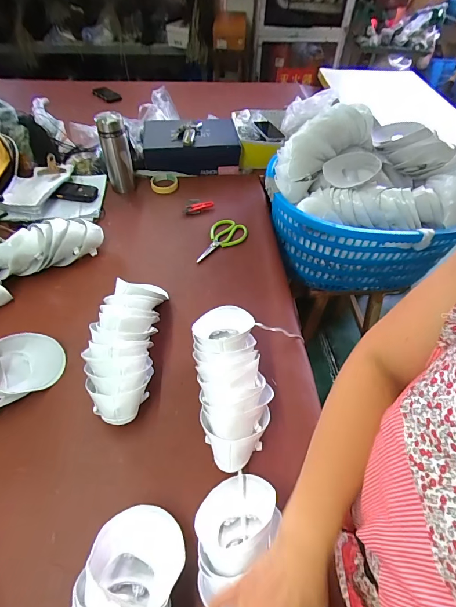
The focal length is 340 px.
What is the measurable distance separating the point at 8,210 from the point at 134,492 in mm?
855

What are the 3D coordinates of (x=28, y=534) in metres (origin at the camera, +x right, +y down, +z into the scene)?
(-0.304, 0.351, 0.521)

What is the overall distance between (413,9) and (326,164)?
1.738 meters

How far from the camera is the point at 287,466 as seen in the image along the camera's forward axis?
572 mm

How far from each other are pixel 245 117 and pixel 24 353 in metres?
1.073

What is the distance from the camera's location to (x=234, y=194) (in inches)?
42.39

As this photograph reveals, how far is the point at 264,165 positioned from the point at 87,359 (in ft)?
2.938

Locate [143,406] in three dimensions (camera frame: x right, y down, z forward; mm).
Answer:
(-160, 195, 647)

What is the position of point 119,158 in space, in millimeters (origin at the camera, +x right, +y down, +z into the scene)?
(-321, -428, 1011)

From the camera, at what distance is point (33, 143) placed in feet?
3.653

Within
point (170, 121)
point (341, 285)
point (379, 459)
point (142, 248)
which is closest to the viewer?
point (379, 459)

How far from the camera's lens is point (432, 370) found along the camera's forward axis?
25.1cm

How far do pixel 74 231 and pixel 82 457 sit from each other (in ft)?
1.779

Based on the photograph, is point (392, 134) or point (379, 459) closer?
point (379, 459)

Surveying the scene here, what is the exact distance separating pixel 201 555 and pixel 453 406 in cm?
40.2

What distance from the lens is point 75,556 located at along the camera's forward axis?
510mm

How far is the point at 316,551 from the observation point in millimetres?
356

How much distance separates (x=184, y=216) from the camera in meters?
1.010

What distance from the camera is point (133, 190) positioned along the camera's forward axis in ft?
3.537

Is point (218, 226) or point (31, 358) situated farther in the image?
point (218, 226)

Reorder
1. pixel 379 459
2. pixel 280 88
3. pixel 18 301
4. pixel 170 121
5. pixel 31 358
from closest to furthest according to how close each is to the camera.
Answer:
1. pixel 379 459
2. pixel 31 358
3. pixel 18 301
4. pixel 170 121
5. pixel 280 88

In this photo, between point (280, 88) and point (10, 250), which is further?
point (280, 88)

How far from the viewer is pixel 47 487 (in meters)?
0.556
